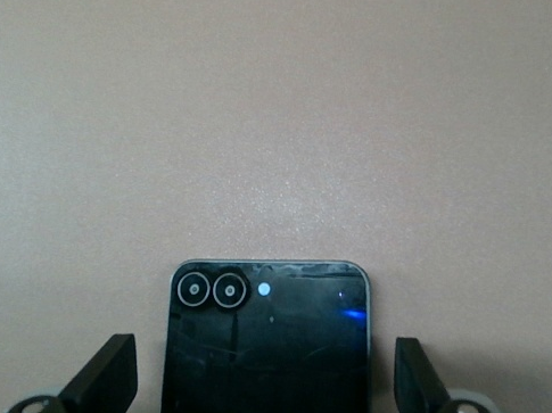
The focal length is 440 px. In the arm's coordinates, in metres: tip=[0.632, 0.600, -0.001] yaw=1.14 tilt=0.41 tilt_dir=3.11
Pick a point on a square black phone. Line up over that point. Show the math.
Square black phone: pixel (268, 370)
Going straight down, the gripper lands at: (269, 348)
Offset right in the picture ≈ 0.000 m
Offset up in the picture ≈ -0.007 m
Picture right, in the arm's axes = (cos(yaw), sin(yaw)) = (cos(1.14), sin(1.14)) = (0.418, 0.909)
Picture up, in the arm's axes = (-sin(yaw), cos(yaw)) = (-0.909, 0.418)
Move = offset right × picture right + offset up × picture up = 0.000 × (0.418, 0.909) + (-0.007) × (-0.909, 0.418) = (0.006, -0.003) m
Goal = tip + move = (0.632, 0.600) + (0.006, -0.003) = (0.638, 0.597) m
Distance to move = √(0.006² + (-0.003)²) = 0.007 m
Lined up already (within 0.02 m)? 0.007 < 0.02, so yes
